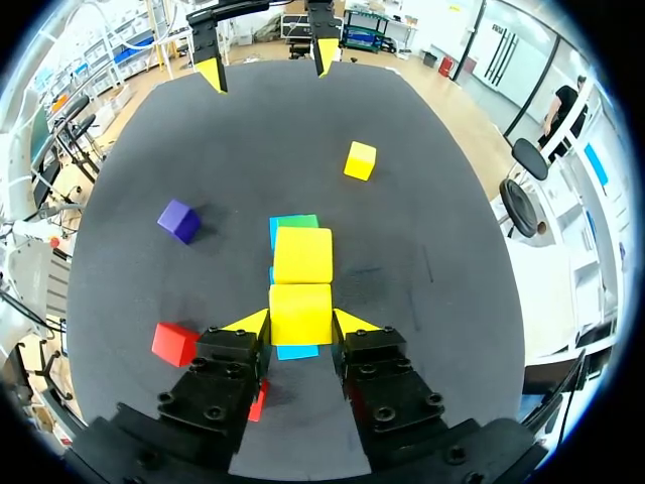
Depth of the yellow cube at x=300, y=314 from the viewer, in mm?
~90 mm
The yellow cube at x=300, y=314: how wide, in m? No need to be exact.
~0.03 m
